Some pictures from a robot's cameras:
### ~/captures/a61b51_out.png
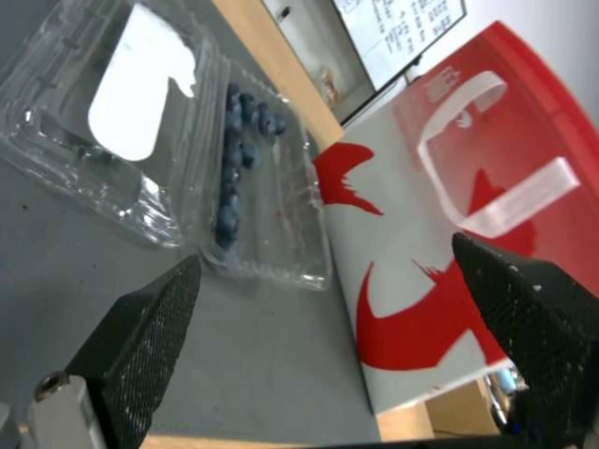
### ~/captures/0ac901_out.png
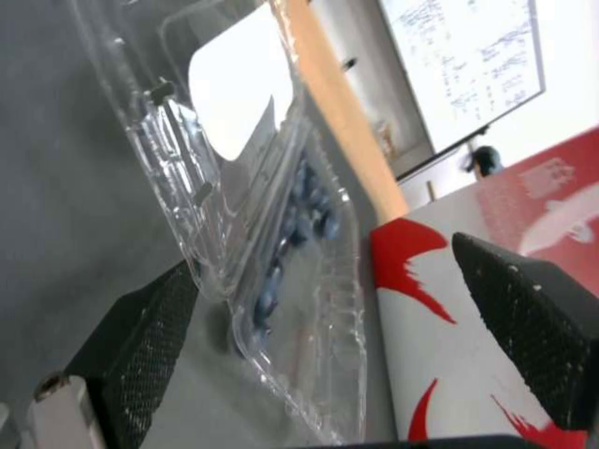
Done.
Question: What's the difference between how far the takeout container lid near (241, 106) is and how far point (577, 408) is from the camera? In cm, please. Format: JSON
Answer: {"result_cm": 18.0}

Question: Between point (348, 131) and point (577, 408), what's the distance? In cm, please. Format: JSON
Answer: {"result_cm": 47.5}

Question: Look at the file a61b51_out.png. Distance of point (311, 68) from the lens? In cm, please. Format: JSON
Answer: {"result_cm": 313.7}

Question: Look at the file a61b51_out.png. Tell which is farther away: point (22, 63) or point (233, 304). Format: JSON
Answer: {"result": "point (233, 304)"}

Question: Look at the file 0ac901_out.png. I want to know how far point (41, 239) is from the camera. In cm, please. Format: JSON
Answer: {"result_cm": 10.8}

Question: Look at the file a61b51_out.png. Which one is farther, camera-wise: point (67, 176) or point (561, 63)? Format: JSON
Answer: {"result": "point (561, 63)"}

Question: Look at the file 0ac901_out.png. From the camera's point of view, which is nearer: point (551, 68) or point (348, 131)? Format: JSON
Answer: {"result": "point (348, 131)"}

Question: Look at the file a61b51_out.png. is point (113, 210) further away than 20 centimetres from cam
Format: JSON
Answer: {"result": false}

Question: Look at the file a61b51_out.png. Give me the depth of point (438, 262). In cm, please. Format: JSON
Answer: {"result_cm": 33.6}

